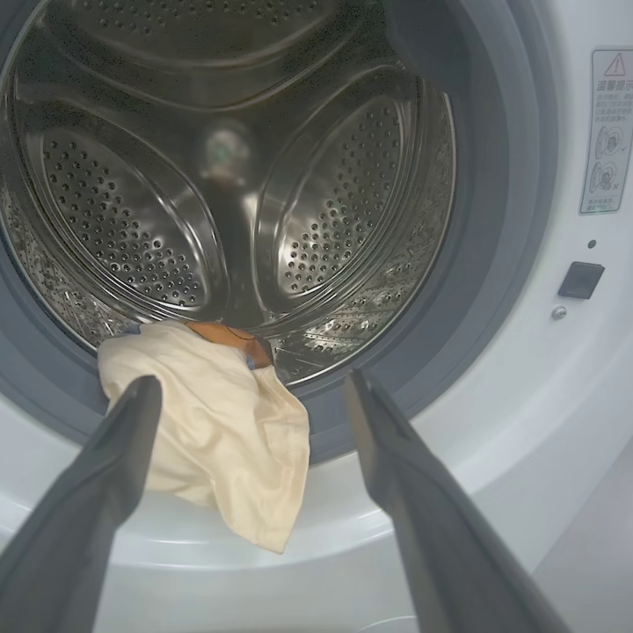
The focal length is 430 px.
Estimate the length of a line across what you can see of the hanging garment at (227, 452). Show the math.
Actual span ≈ 18.1 cm
Endpoints: (170, 321), (270, 551)
Span in pixels = sqrt((270 - 170)^2 + (551 - 321)^2) = 251 px
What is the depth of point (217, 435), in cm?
27.7
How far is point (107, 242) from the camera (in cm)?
58.3
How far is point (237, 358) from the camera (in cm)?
32.7
